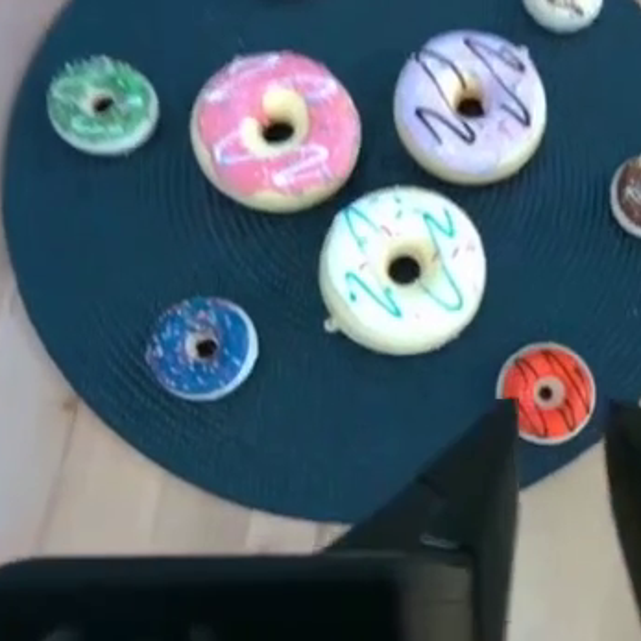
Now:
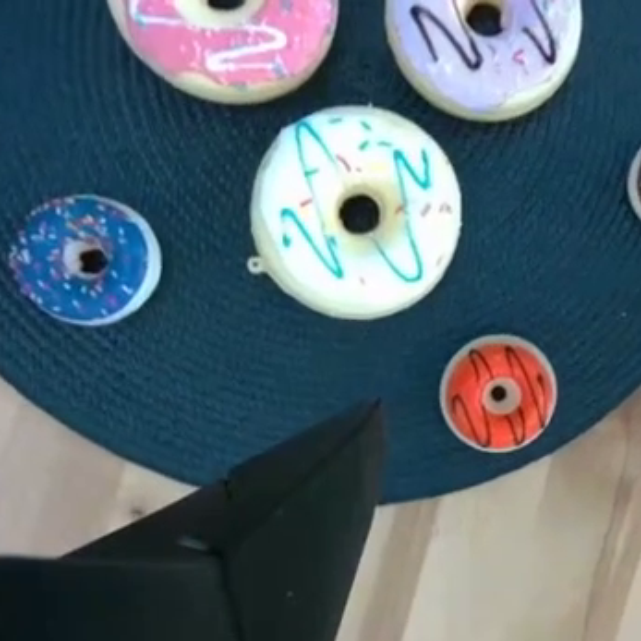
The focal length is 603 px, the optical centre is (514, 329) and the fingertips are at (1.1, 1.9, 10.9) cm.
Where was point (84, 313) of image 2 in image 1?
[206, 386]
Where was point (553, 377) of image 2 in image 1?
[587, 369]
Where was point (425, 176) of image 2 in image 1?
[450, 227]
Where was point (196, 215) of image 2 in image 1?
[277, 301]
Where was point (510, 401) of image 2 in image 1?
[557, 396]
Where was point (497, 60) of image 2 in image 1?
[486, 132]
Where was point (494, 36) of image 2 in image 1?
[480, 116]
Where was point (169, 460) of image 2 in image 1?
[285, 503]
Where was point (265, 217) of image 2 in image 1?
[333, 282]
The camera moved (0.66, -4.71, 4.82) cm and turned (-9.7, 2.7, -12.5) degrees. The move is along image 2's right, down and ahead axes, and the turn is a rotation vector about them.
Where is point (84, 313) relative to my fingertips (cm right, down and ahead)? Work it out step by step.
Same point in image 1: (206, 386)
Lens distortion: small
Corrected for the turn = (206, 386) rotated by (9.7, -2.7, 12.5) degrees = (173, 211)
Disparity in y = 211 - 313 = -102 px
Pixels from centre = 211 - 329 = -118 px
Depth = (focal length · move down - pixels from centre · move ahead) / disparity = (603 · (-4.71) - (-118) · 4.82) / (-102) = (-2840.13 - (-568.76)) / (-102) = -2271.37 / (-102) = 22.3 cm
Right of the camera ≈ -16.1 cm
Down from the camera ≈ -0.6 cm
Offset = (right, down, depth) - fingertips = (-16.1, -0.6, 22.3) - (1.1, 1.9, 10.9) = (-17.2, -2.5, 11.4) cm
Would closing now pinch that exact spot? no
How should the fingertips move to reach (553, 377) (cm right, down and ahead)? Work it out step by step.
Same point in image 1: (587, 369)
Lens distortion: small
Corrected for the turn = (587, 369) rotated by (9.7, -2.7, 12.5) degrees = (559, 279)
Disparity in y = 279 - 377 = -98 px
Pixels from centre = 279 - 329 = -50 px
Depth = (focal length · move down - pixels from centre · move ahead) / disparity = (603 · (-4.71) - (-50) · 4.82) / (-98) = (-2840.13 - (-241)) / (-98) = -2599.13 / (-98) = 26.5 cm
Right of the camera = (x - centre x) · depth / focal length = (553 - 514) · 26.5 / 603 = 1.7 cm
Down from the camera = (y - centre y) · depth / focal length = (377 - 329) · 26.5 / 603 = 2.1 cm
Offset = (right, down, depth) - fingertips = (1.7, 2.1, 26.5) - (1.1, 1.9, 10.9) = (0.6, 0.2, 15.6) cm
Would closing now pinch that exact spot? no
